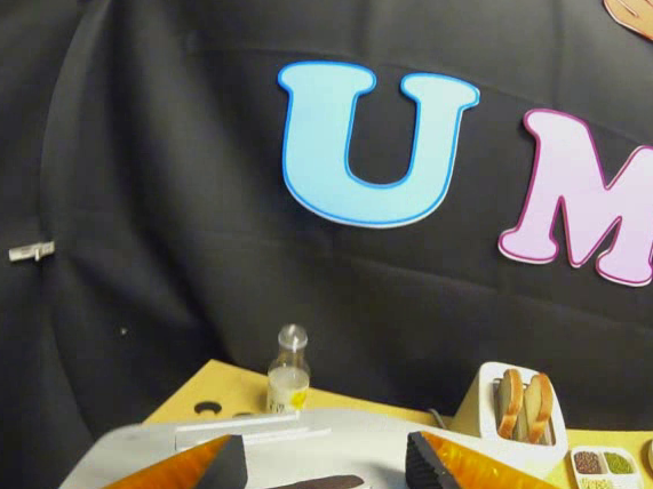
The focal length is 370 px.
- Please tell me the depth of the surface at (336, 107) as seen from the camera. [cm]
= 55.8
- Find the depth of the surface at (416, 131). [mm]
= 545
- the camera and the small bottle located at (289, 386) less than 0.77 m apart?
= yes
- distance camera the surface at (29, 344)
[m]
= 0.589
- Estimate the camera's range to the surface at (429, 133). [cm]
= 54.5
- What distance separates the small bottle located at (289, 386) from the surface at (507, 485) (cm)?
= 42.6
